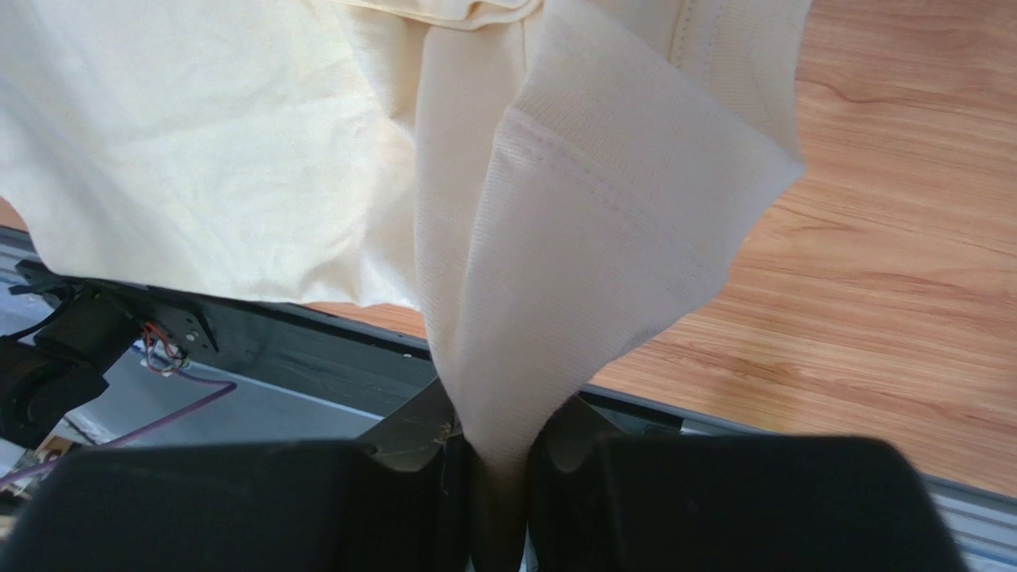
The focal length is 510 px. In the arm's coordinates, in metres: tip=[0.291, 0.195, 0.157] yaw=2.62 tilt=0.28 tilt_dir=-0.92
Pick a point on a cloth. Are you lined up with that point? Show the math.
Cloth: pixel (238, 183)
Going straight down, the gripper lands at: (577, 121)
Gap right in the picture ≈ -0.222 m
Gap up in the picture ≈ -0.070 m
Picture right, in the arm's axes = (cos(yaw), sin(yaw)) = (cos(2.62), sin(2.62)) = (-0.867, 0.498)
Picture up, in the arm's axes = (-sin(yaw), cos(yaw)) = (-0.498, -0.867)
Move = gap right * picture right + gap up * picture up = -0.222 * (-0.867, 0.498) + (-0.070) * (-0.498, -0.867) = (0.227, -0.050) m
Goal = tip + move = (0.291, 0.195) + (0.227, -0.050) = (0.518, 0.145) m
Distance to move = sqrt(0.227^2 + (-0.050)^2) = 0.232 m
Lined up (within 0.02 m)? 0.232 >= 0.02, so no
